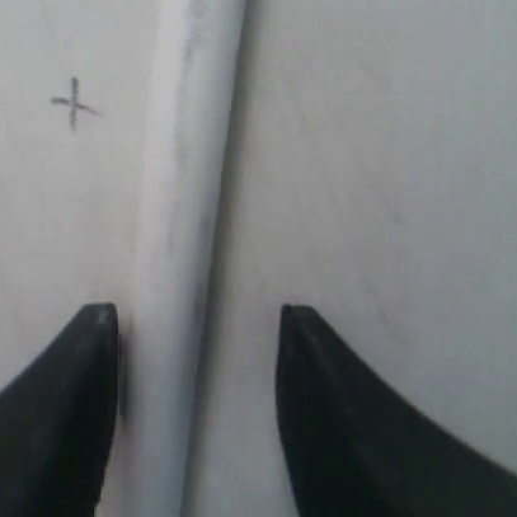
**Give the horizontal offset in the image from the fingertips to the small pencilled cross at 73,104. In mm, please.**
25 mm left

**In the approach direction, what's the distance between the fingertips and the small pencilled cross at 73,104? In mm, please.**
Roughly 11 mm

